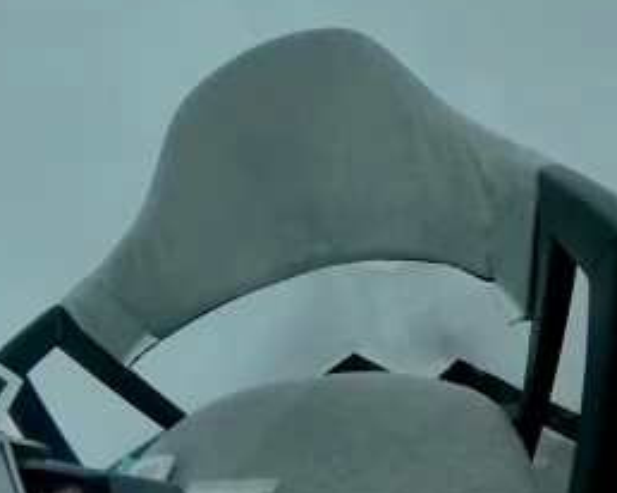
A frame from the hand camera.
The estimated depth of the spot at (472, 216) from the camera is 28.6cm.
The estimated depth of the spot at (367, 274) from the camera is 78.8cm.
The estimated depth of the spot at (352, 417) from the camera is 30.9cm.
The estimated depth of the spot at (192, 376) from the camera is 76.5cm.
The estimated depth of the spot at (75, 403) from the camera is 63.2cm.
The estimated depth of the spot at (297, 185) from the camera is 43.4cm.
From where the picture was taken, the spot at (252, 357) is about 83.4cm away.
